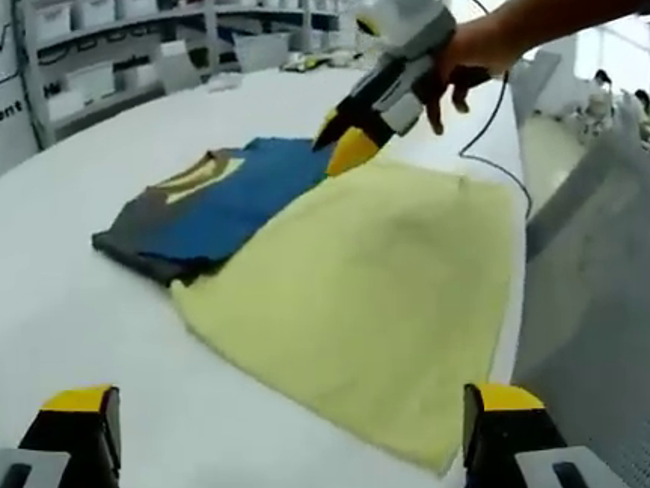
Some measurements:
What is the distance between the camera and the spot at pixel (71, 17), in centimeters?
121 centimeters

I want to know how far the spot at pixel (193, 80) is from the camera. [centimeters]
206 centimeters

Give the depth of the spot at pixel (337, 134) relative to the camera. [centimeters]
32 centimeters

